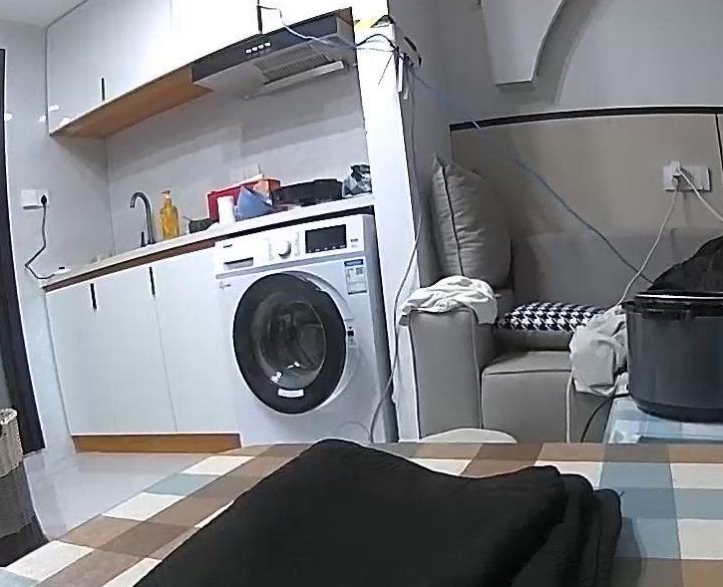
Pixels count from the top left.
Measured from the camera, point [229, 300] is 2.376 metres away.
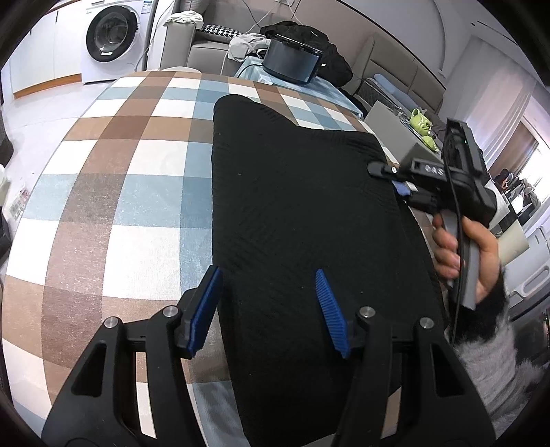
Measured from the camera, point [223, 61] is 1.153 metres away.
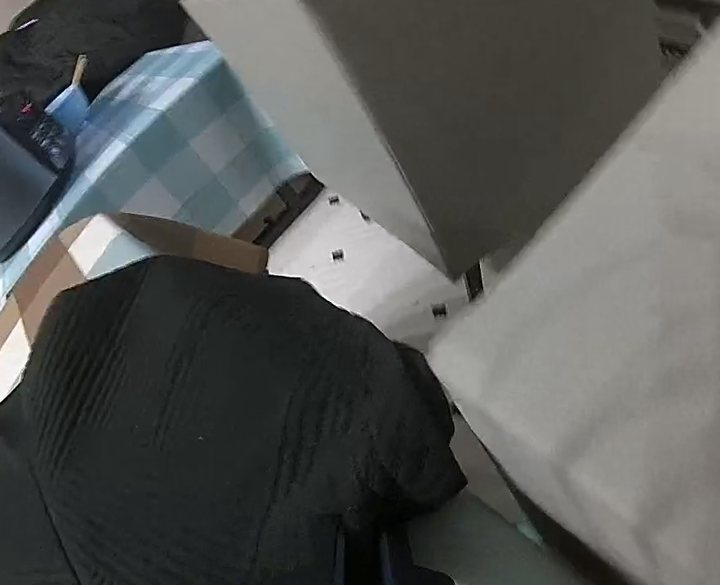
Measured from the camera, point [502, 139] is 0.471 metres away.
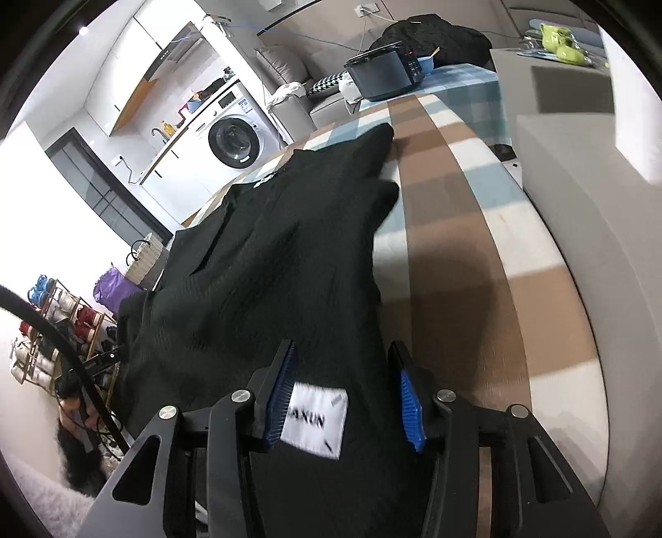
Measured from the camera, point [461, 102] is 0.637 metres away.
